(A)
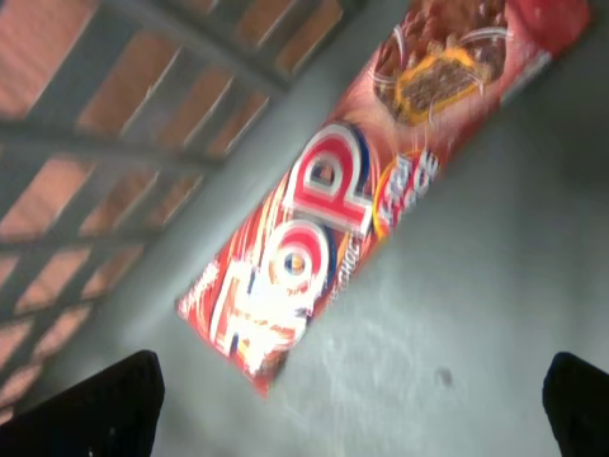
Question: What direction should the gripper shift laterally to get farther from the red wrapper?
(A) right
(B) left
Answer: (B) left

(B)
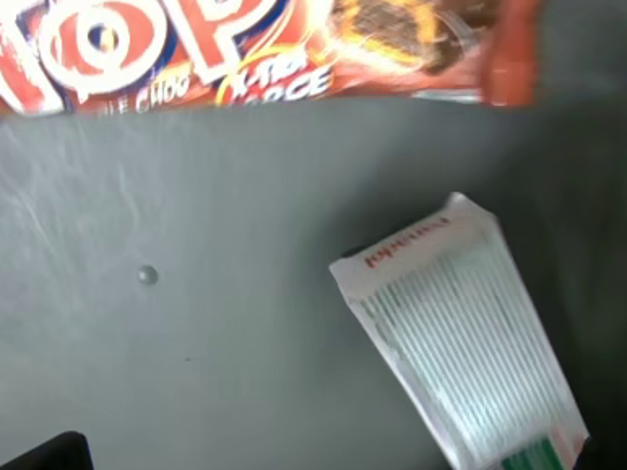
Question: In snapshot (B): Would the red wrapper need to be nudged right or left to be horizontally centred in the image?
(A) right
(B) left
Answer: (A) right

